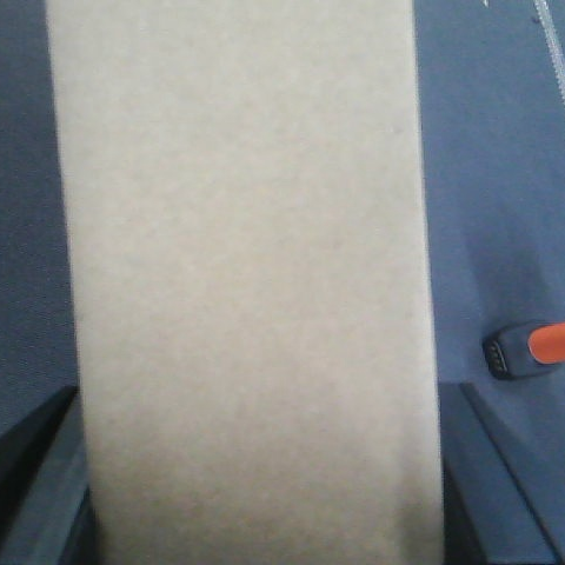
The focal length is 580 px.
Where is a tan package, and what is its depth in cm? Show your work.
Position in the image: (239, 135)
Edge pixels: (75, 293), (426, 270)
Size in pixels = sqrt((426 - 75)^2 + (293 - 270)^2) = 352 px
Actual size ≈ 4.4 cm
Depth = focal length * actual size / size in pixels = 580 * 4.4 / 352 = 7.2 cm
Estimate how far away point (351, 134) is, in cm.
7.2
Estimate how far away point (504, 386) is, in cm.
50.7
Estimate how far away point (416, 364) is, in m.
0.07
